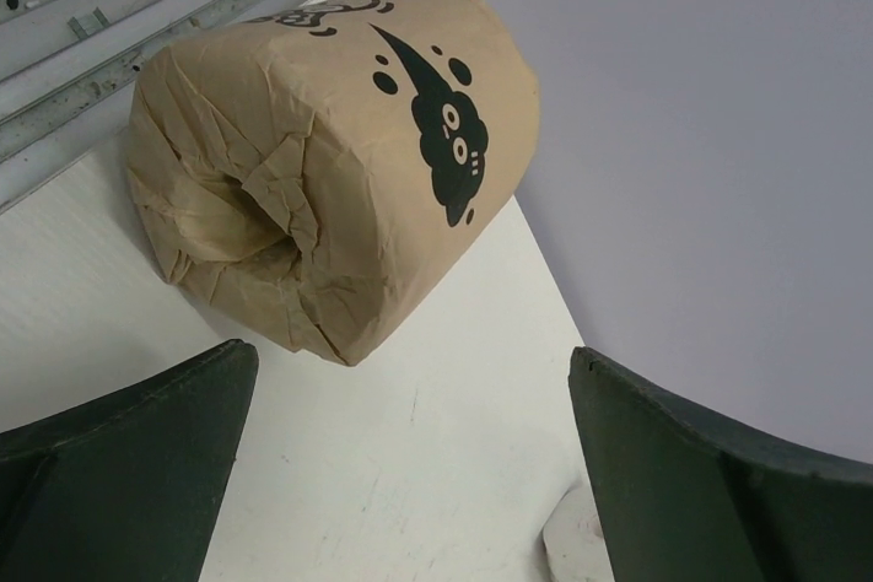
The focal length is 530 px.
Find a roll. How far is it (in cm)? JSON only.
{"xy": [334, 120], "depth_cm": 12.3}
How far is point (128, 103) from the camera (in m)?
0.20
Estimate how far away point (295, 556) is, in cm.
22.9
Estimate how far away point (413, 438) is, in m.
0.29
